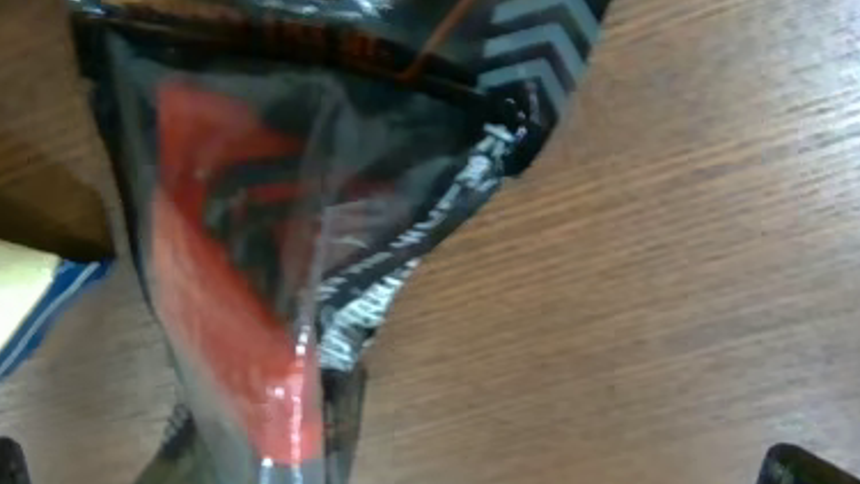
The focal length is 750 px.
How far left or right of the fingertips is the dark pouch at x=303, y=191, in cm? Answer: left by 1.3 cm
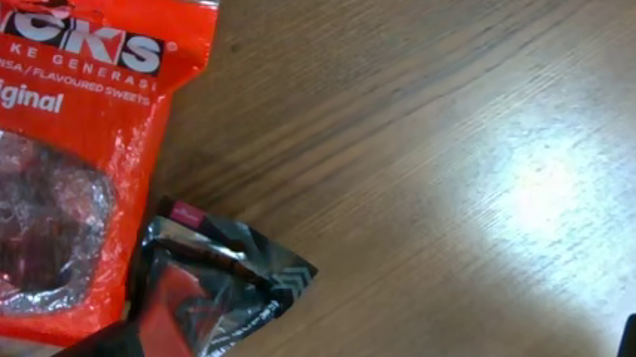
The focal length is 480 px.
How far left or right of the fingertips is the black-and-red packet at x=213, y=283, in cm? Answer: left by 8.2 cm
